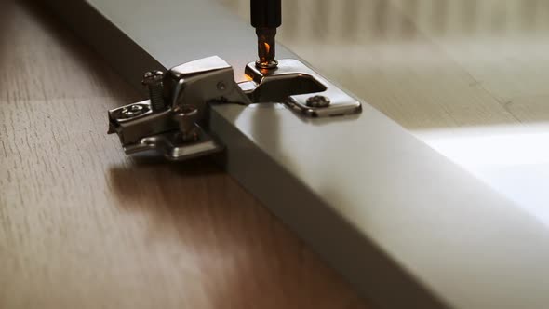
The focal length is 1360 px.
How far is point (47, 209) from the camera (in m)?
0.344
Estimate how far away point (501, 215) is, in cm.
31.5
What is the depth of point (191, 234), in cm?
33.2
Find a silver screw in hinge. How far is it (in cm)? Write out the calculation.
Position in the image: (154, 88)
Edge pixels: (152, 71), (159, 110)
Apparent span = sqrt((159 - 152)**2 + (110 - 71)**2) = 40 px
Physical span ~ 1.1 cm
Depth = focal length * physical span / apparent span = 1360 * 1.1 / 40 = 37.4 cm
